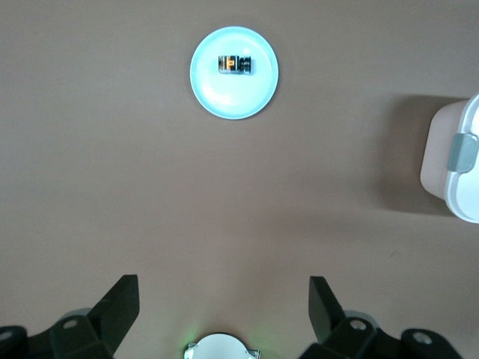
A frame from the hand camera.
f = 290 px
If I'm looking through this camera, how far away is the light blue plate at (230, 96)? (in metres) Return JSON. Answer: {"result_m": 0.624}
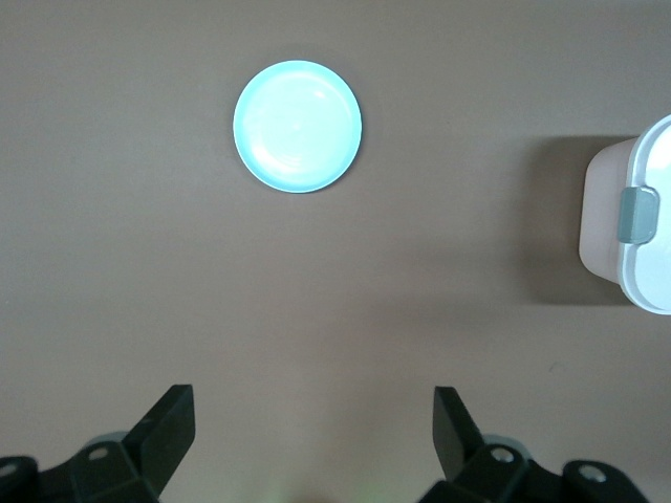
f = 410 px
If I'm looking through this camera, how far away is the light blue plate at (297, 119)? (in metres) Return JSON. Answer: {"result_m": 0.591}
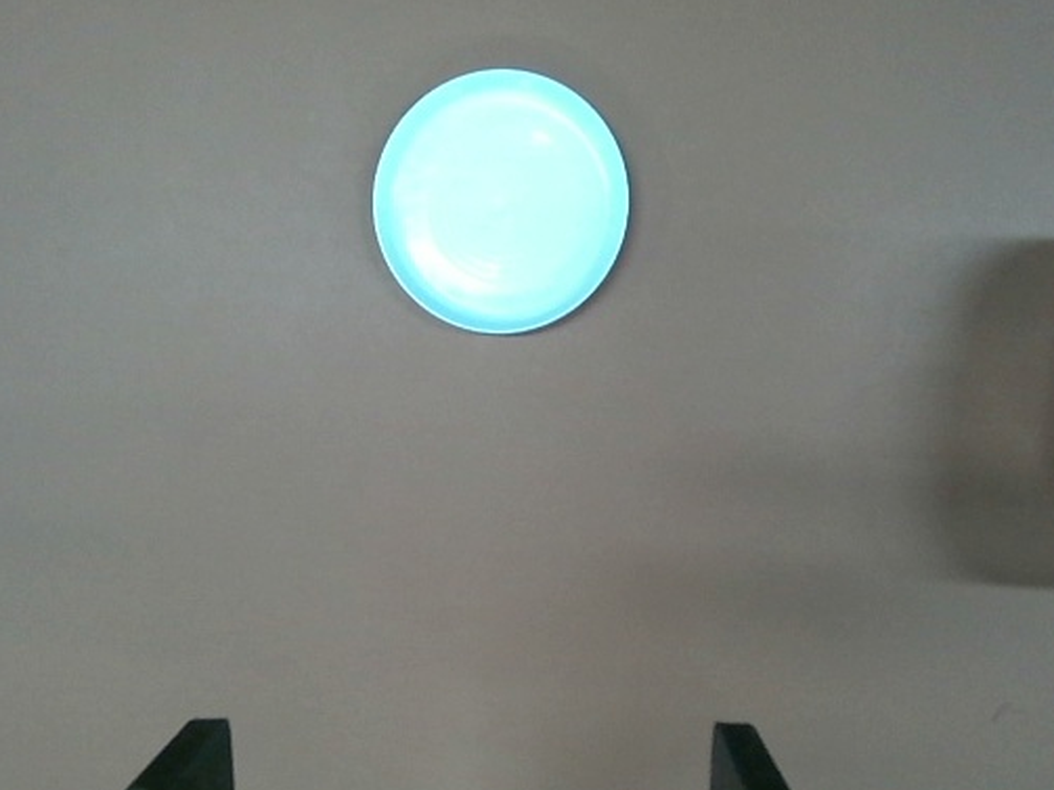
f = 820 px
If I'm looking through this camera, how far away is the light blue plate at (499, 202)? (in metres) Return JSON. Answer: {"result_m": 0.593}
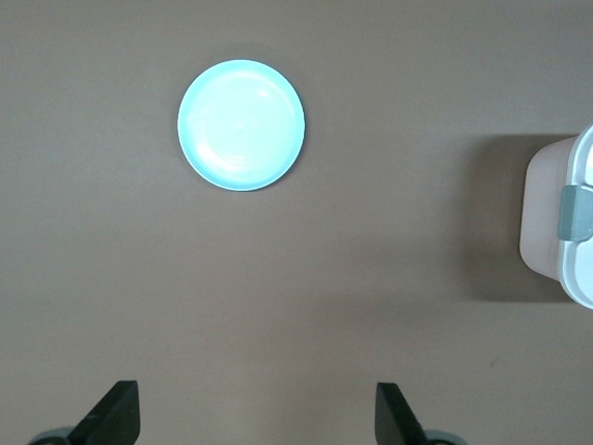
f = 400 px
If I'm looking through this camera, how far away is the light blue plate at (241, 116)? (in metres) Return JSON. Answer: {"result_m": 0.590}
